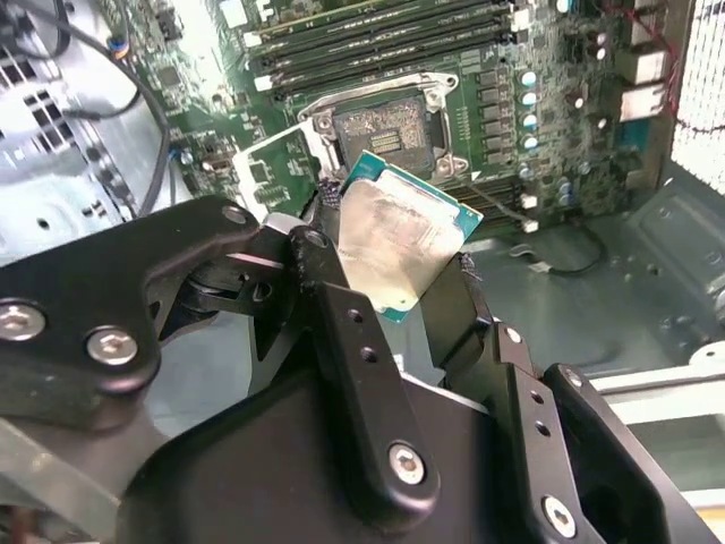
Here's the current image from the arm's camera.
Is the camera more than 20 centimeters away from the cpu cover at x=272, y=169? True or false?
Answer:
True
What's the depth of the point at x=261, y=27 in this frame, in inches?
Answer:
10.2 inches
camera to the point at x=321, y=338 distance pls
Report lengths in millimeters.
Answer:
82 millimeters
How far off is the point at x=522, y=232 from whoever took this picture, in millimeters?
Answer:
333 millimeters
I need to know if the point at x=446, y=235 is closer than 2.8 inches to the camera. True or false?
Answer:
False
